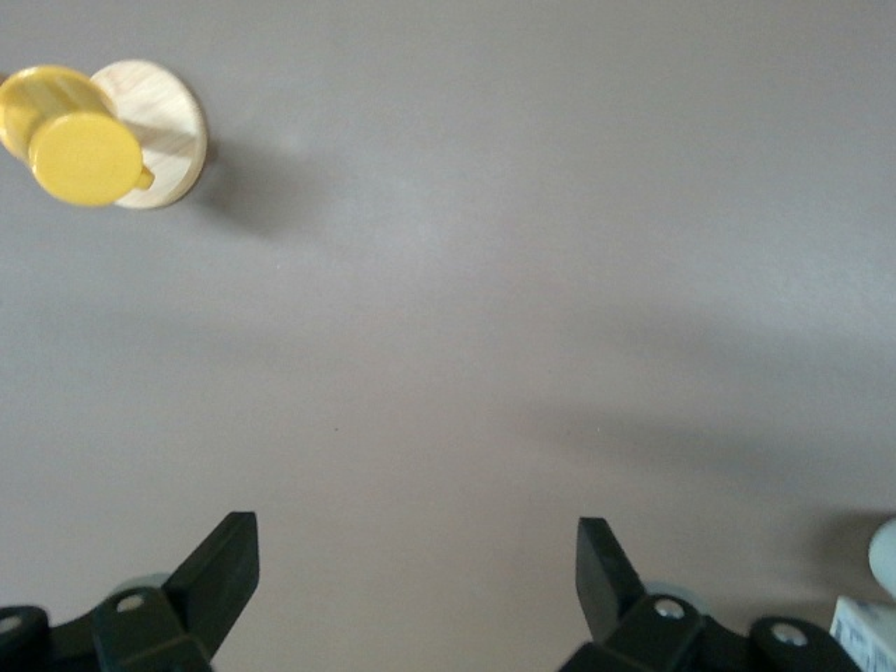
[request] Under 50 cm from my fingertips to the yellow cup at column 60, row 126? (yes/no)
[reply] Yes.
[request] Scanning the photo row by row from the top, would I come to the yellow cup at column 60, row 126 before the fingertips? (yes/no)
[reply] Yes.
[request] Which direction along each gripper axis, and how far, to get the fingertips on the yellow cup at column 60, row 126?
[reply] Left by 23.7 cm, up by 18.2 cm and forward by 19.2 cm.
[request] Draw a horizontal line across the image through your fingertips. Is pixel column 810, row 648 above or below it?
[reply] Below.
